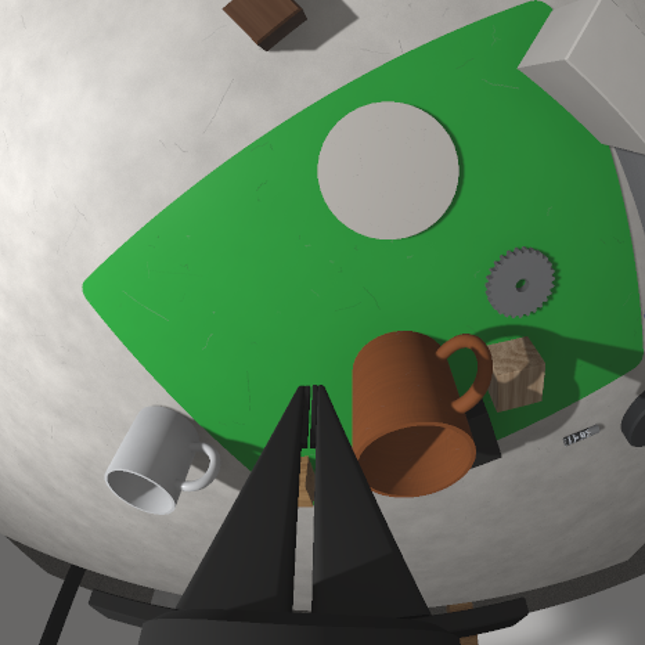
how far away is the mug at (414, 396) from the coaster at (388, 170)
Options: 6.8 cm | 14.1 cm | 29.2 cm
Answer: 14.1 cm
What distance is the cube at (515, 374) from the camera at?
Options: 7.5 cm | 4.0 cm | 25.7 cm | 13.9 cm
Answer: 25.7 cm
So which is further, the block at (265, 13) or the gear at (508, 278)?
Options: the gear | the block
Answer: the gear
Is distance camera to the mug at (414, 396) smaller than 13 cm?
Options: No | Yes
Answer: No
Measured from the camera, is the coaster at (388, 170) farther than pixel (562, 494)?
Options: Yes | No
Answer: No
